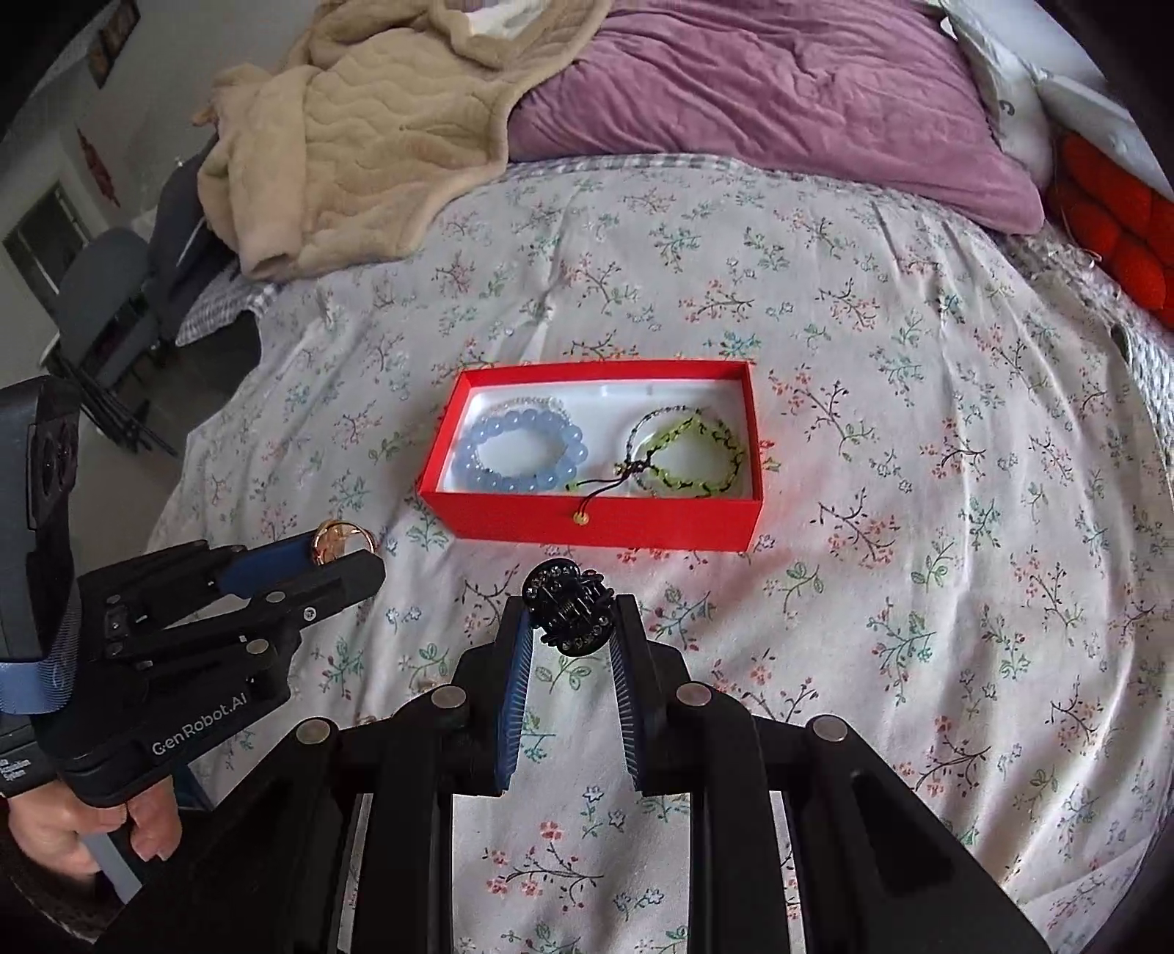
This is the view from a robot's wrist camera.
Q1. From where this photo was taken, how far away is the soft white bedspread at pixel (955, 577), in cm? Answer in JSON.
A1. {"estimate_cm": 19.1}

Q2. How wide is the red box at pixel (523, 518) where the fingers would close on it, in cm? Answer in JSON.
A2. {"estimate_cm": 10.9}

Q3. Estimate depth: the beige blanket at pixel (332, 166). Give it in cm. Answer in JSON.
A3. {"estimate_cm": 53.4}

